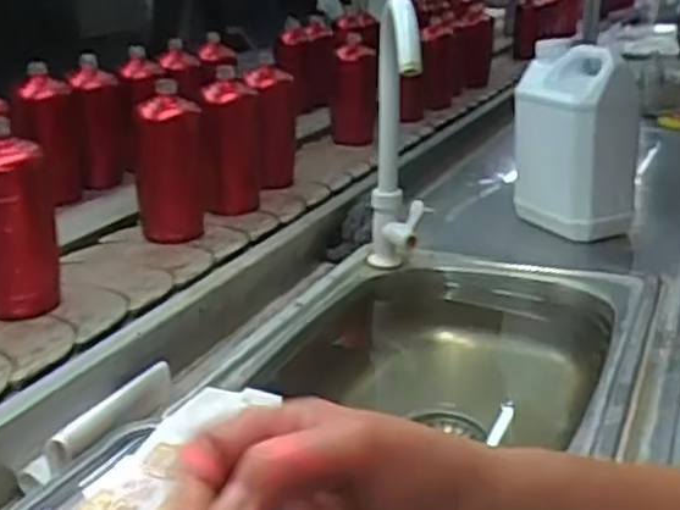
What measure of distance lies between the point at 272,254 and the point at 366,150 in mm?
557

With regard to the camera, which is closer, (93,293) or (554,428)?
(93,293)

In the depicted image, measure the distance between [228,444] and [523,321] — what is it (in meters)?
0.703

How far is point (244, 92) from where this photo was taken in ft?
3.933

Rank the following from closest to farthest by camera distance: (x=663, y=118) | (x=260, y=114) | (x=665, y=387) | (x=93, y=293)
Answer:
(x=665, y=387)
(x=93, y=293)
(x=260, y=114)
(x=663, y=118)

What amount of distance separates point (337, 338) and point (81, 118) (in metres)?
0.480

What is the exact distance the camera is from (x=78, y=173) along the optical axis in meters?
1.226

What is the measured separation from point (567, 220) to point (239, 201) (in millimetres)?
457

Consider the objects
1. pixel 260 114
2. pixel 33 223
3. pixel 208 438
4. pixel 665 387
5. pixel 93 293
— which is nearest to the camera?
pixel 208 438

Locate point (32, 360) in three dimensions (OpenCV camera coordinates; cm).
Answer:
(-26.2, 9.0, 71.0)

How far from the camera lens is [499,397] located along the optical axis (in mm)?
1084

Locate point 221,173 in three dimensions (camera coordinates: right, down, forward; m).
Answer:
(-0.162, -0.111, 1.145)

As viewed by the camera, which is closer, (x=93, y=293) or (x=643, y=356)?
(x=643, y=356)

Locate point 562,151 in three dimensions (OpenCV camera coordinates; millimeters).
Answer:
(281, -130, 1064)

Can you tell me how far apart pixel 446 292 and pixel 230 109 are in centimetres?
35.4

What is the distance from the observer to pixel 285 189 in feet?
3.985

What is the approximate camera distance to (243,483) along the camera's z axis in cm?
27.8

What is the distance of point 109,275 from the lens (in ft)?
2.977

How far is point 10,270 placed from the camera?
793 mm

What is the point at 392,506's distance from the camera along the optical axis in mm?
285

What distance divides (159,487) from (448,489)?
1.100 feet

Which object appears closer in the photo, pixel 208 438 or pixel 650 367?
pixel 208 438

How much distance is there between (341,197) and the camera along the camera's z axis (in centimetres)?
120.5
